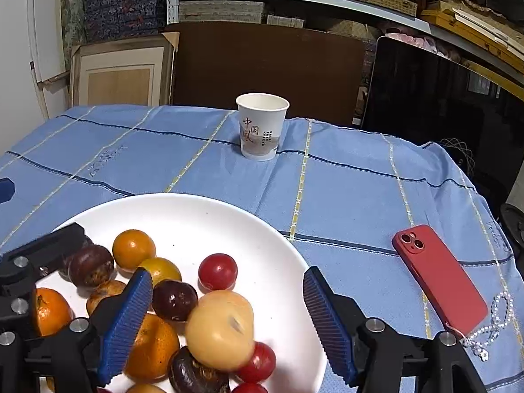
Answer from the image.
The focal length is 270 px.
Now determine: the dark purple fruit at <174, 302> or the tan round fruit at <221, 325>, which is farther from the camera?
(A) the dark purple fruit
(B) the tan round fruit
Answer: A
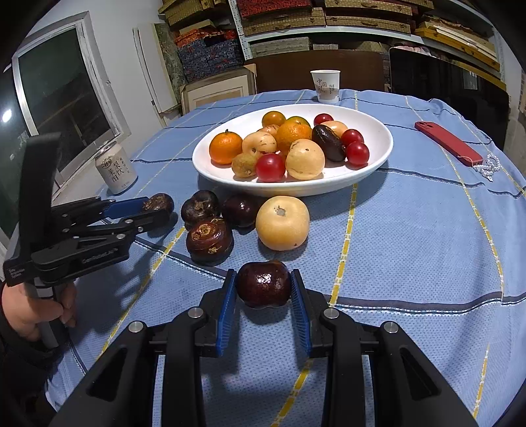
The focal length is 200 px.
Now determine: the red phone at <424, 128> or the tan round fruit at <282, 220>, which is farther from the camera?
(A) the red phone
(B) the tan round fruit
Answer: A
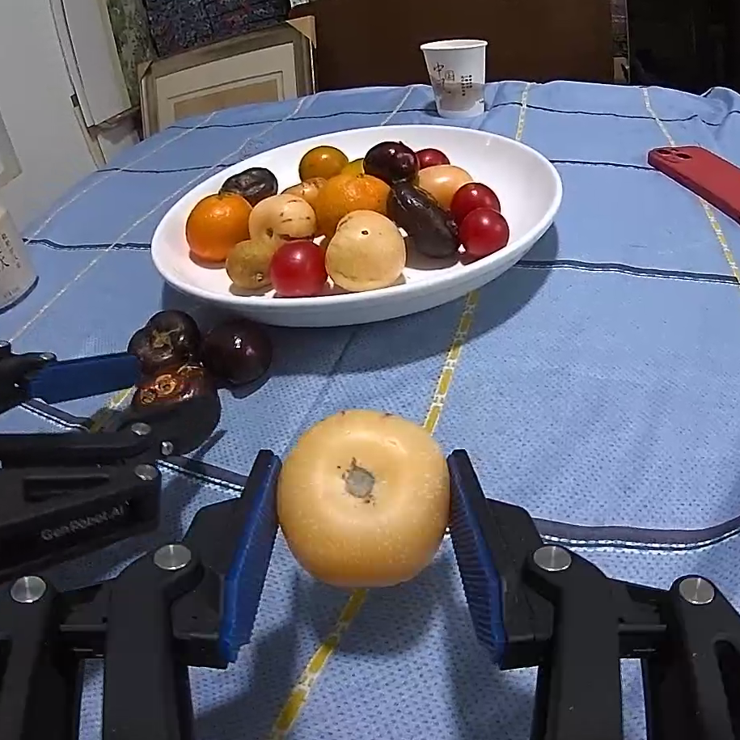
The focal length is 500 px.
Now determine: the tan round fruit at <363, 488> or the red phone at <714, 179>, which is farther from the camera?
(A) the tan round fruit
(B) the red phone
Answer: B
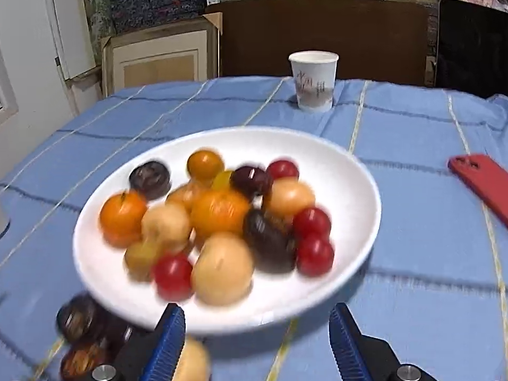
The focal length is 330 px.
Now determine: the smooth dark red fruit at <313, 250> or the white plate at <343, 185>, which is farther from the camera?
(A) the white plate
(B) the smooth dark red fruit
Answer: A
